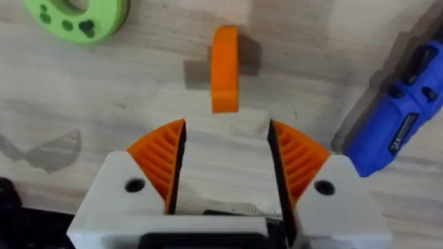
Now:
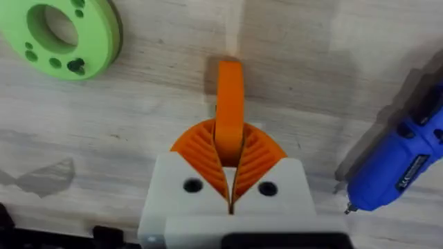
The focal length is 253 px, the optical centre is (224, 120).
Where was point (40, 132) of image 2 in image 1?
[49, 102]
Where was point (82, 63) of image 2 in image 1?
[92, 25]
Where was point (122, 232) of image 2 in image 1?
hidden
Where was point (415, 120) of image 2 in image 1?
[404, 80]
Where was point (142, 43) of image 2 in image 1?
[147, 9]
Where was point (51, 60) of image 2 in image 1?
[63, 22]
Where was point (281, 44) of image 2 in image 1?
[276, 8]
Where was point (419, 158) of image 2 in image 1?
[409, 117]
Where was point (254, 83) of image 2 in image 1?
[252, 48]
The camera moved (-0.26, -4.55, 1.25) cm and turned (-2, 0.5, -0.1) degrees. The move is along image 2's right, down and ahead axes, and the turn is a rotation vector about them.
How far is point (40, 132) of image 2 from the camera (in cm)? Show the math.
Match in image 1: (49, 102)
Lens distortion: small
Corrected for the turn = (49, 102) rotated by (2, -0.5, 0.1) degrees = (45, 93)
Shift in y = 93 - 132 = -39 px
Pixels from centre = 93 - 120 = -27 px
Depth = (focal length * move down - pixels from centre * move ahead) / shift = (253 * (-4.55) - (-27) * 1.25) / (-39) = (-1151.15 - (-33.75)) / (-39) = -1117.4 / (-39) = 28.7 cm
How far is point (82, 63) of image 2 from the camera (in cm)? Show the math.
Match in image 1: (92, 25)
Lens distortion: small
Corrected for the turn = (92, 25) rotated by (2, -0.5, 0.1) degrees = (87, 14)
Shift in y = 14 - 63 = -49 px
Pixels from centre = 14 - 120 = -106 px
Depth = (focal length * move down - pixels from centre * move ahead) / shift = (253 * (-4.55) - (-106) * 1.25) / (-49) = (-1151.15 - (-132.5)) / (-49) = -1018.65 / (-49) = 20.8 cm
